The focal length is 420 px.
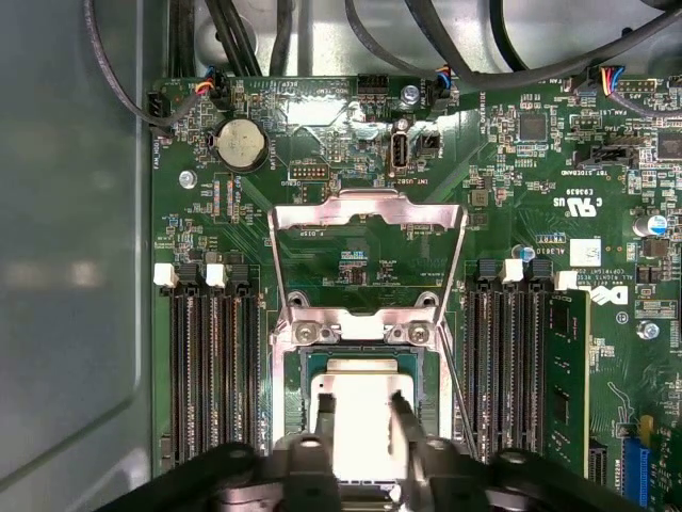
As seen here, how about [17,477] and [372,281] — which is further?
[372,281]

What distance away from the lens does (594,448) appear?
168 mm

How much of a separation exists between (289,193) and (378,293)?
5.7 cm

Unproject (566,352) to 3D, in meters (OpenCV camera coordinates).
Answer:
(0.085, 0.033, 0.156)

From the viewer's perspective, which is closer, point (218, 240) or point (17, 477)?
point (17, 477)

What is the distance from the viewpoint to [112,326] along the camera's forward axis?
155 mm

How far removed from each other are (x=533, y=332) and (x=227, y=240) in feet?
0.436

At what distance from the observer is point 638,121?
175mm

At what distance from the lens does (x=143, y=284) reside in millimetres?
175

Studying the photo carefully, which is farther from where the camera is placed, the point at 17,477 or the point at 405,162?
the point at 405,162

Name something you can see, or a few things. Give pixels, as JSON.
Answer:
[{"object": "cpu cover", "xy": [368, 211]}]

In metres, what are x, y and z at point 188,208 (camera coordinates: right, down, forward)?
(-0.064, -0.024, 0.180)

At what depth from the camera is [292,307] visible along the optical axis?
6.74 inches

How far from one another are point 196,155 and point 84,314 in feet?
0.259

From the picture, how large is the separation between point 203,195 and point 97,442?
0.101m

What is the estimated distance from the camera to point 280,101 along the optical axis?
17.9 centimetres

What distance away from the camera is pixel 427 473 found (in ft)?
0.331

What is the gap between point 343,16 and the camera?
191 mm
